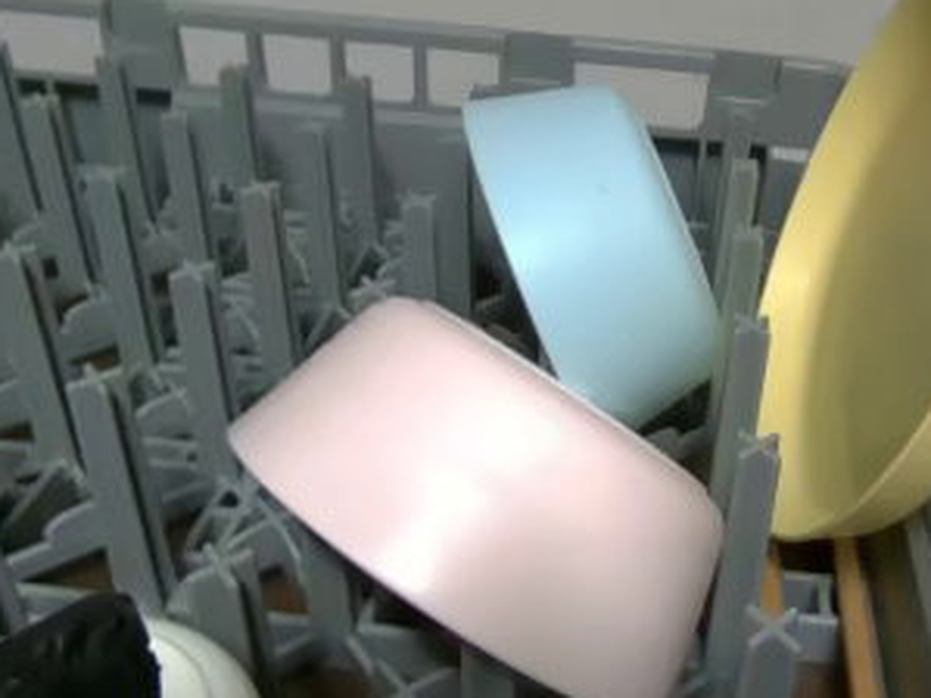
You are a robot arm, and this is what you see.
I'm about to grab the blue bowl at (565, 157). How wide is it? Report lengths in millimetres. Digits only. 50
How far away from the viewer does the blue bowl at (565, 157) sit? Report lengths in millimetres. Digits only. 280
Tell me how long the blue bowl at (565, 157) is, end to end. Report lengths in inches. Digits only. 3.9
